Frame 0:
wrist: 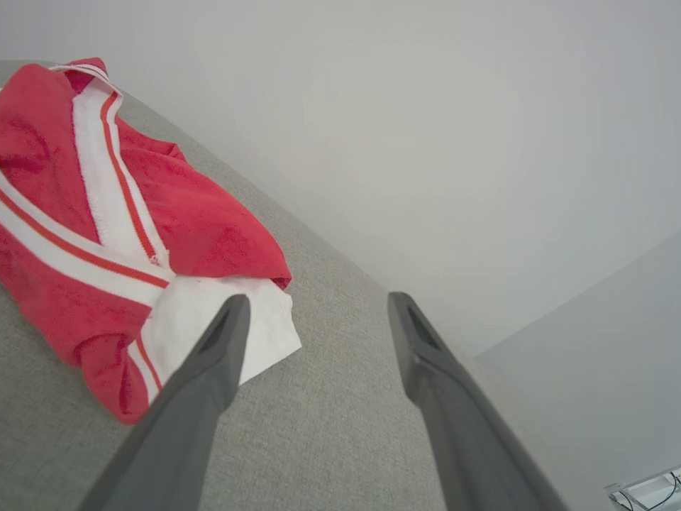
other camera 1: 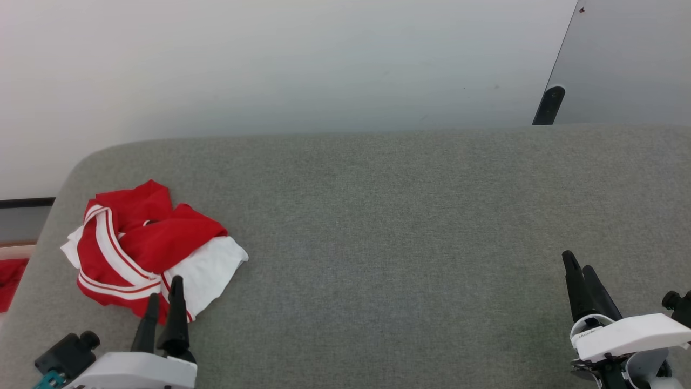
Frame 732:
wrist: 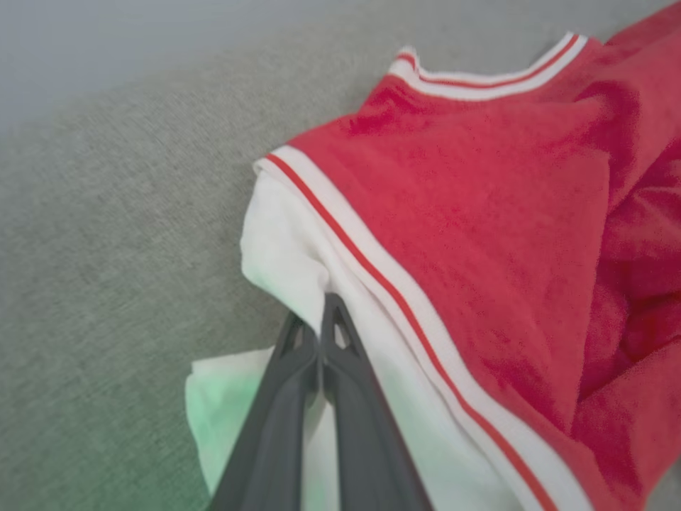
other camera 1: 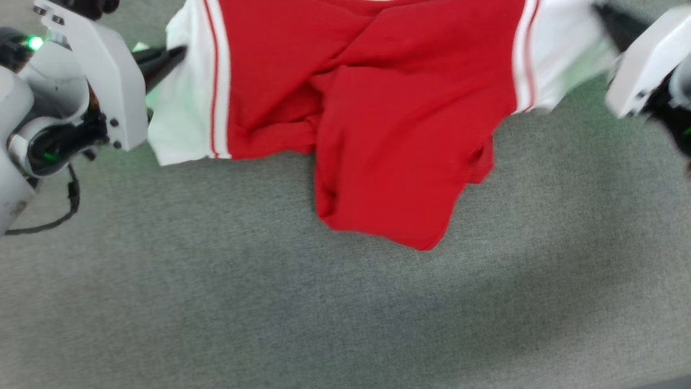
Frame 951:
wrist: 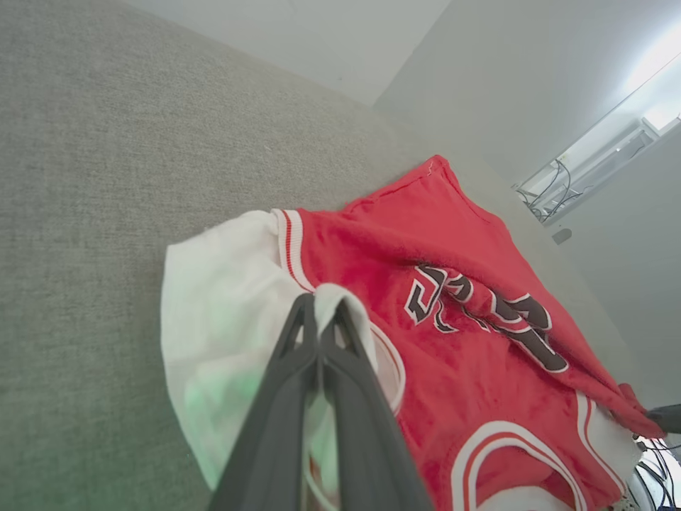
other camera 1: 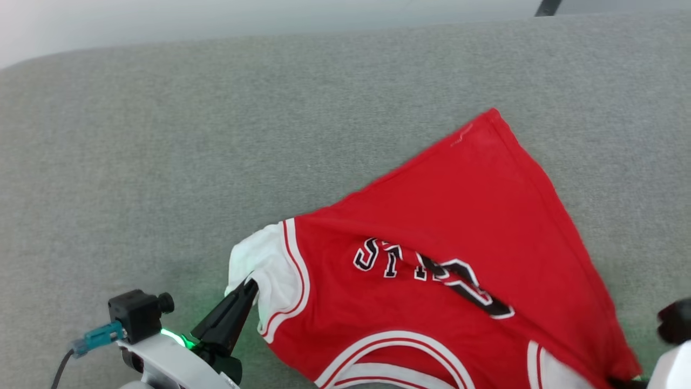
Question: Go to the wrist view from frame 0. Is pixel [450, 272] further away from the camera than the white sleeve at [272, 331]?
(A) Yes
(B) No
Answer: (A)

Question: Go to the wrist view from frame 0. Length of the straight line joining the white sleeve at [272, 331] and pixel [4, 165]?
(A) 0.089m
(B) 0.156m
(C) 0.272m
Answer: (B)

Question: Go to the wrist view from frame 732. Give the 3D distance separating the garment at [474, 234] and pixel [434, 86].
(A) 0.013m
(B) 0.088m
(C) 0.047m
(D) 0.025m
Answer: (B)

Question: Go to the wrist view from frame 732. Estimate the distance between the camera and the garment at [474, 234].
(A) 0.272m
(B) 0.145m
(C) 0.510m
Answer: (B)

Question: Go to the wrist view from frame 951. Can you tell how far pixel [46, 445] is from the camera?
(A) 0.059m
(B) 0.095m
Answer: (B)

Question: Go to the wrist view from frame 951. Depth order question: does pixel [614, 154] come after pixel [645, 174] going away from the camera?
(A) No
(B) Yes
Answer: (B)

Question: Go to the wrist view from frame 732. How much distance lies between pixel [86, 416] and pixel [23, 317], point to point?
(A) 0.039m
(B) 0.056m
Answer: (A)

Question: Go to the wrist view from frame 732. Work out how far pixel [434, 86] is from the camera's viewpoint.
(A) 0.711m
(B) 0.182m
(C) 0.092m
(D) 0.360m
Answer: (B)

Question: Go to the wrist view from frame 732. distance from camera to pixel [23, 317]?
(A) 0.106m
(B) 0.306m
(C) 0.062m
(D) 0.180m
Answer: (A)

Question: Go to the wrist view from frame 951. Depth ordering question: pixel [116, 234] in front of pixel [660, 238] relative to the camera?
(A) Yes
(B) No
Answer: (A)

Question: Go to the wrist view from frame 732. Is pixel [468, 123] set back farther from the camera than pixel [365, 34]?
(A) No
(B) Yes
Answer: (A)

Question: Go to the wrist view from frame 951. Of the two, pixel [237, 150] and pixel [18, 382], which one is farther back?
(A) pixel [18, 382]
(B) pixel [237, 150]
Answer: (B)

